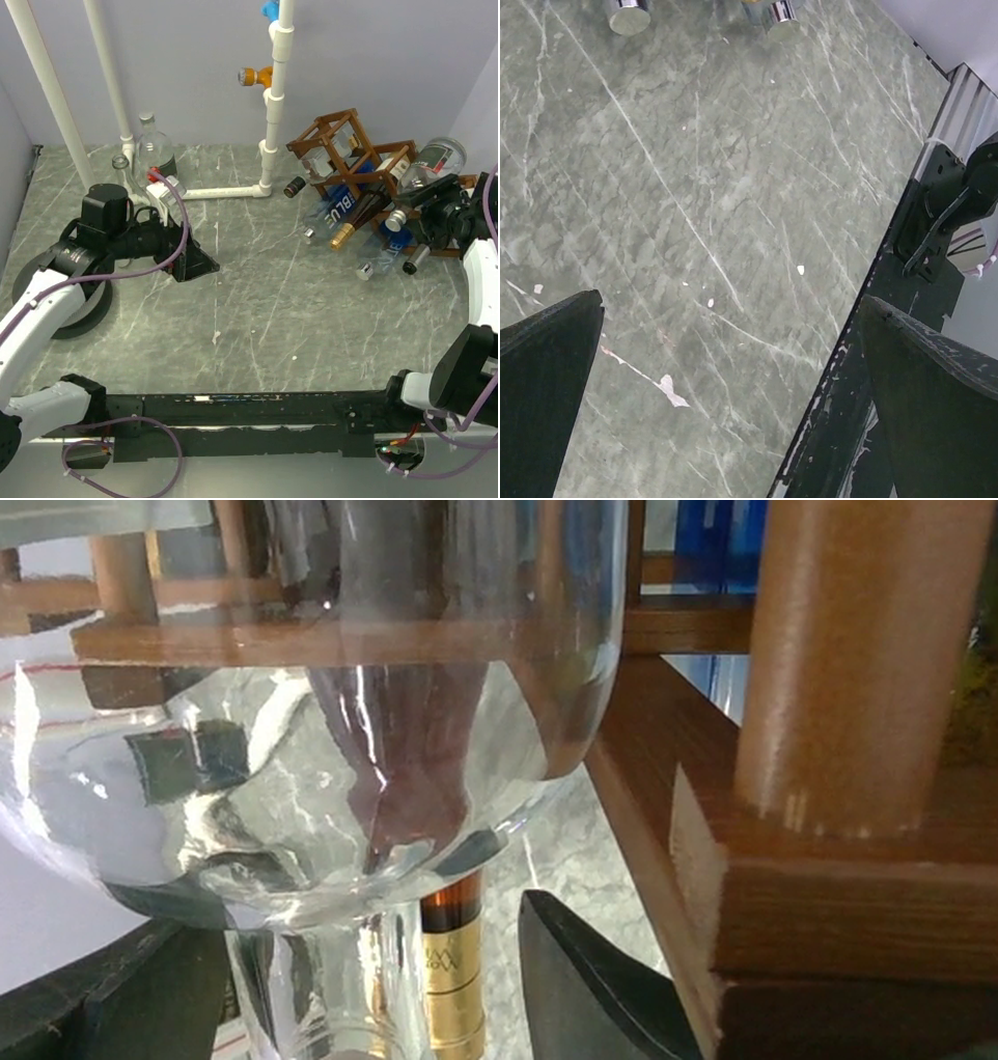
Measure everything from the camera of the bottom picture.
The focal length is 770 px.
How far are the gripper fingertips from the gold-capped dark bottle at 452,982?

Distance is 0.115 m.

